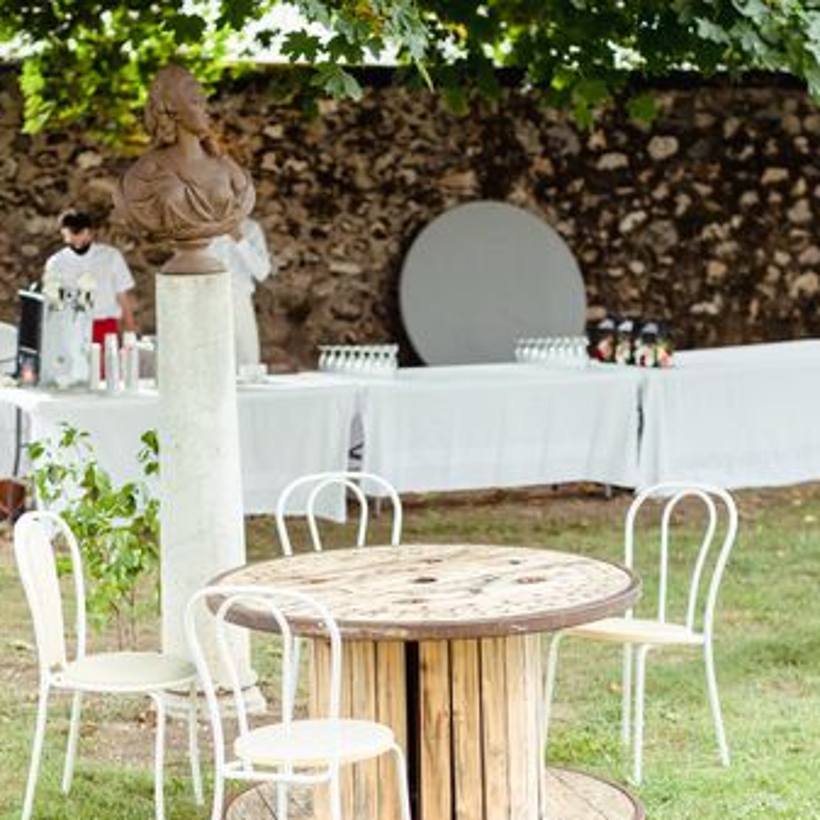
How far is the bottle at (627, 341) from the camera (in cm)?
1026.6
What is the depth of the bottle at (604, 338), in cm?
1036.3
